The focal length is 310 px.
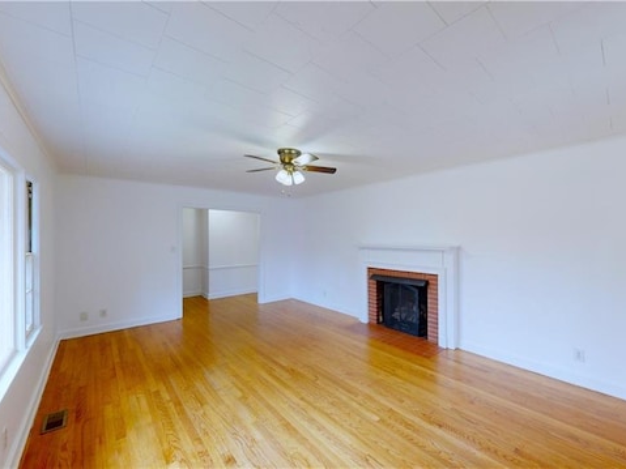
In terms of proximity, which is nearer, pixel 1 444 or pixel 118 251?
pixel 1 444

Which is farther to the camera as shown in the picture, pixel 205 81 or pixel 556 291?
pixel 556 291

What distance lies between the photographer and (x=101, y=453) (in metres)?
2.20

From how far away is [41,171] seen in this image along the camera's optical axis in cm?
328

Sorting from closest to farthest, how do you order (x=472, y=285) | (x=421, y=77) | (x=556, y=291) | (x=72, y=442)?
(x=421, y=77) < (x=72, y=442) < (x=556, y=291) < (x=472, y=285)

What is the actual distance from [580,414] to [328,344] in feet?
8.71

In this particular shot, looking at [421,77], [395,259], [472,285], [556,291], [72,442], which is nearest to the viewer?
[421,77]

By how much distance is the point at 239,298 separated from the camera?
7210 mm

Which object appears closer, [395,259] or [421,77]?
[421,77]

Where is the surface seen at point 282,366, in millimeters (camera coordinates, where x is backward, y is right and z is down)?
(-3478, -308, 1461)

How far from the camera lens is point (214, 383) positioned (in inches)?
124

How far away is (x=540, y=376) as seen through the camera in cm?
294

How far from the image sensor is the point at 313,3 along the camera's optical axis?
118cm

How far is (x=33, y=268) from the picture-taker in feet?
10.6

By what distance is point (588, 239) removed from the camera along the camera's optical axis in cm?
271

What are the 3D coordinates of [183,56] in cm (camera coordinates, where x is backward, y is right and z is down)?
(-160, -62, -88)

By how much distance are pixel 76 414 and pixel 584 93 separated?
4356 mm

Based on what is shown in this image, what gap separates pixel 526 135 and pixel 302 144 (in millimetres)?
1982

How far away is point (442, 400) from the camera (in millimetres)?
2620

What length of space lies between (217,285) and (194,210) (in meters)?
1.93

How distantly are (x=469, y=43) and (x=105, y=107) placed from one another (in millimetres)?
2298

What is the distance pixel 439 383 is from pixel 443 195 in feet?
7.57

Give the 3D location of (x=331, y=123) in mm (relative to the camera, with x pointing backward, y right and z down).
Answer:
(-2402, 157, -860)
